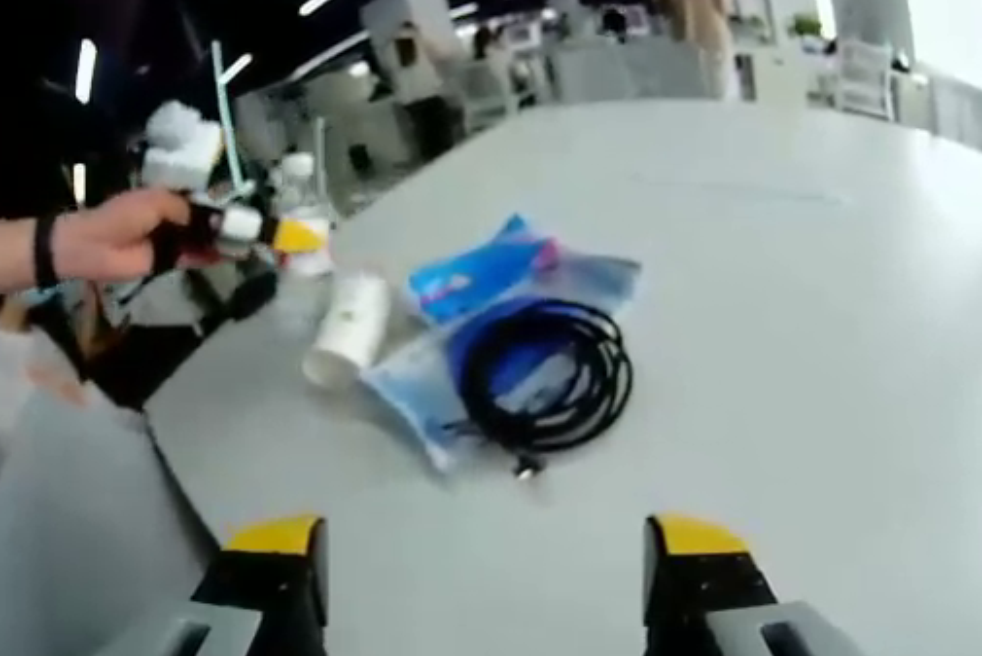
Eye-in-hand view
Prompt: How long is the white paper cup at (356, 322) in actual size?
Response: I'd say 100 millimeters.

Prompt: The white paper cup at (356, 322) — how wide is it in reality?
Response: I'd say 50 millimeters.

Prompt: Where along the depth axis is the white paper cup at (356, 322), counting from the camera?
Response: 308 millimeters from the camera.

